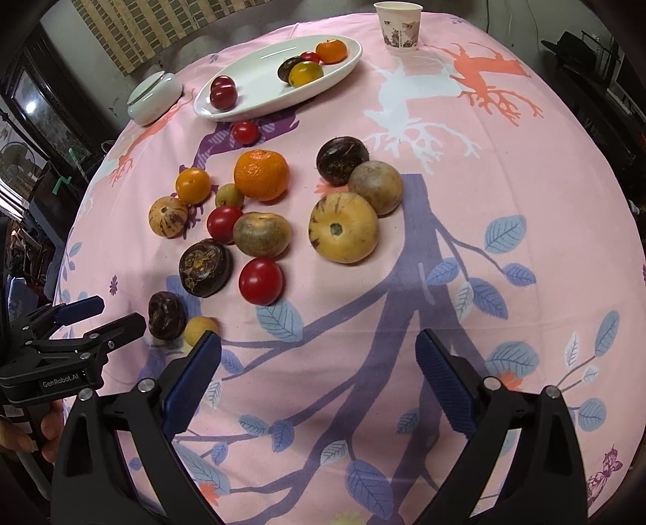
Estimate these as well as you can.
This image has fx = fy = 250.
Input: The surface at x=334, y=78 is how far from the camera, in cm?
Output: about 22.2 centimetres
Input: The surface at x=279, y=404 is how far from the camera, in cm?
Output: about 14.5 centimetres
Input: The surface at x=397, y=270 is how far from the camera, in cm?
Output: about 16.1 centimetres
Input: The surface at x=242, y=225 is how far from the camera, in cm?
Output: about 16.4 centimetres
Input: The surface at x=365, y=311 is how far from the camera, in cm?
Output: about 15.7 centimetres
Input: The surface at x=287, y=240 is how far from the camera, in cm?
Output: about 17.3 centimetres
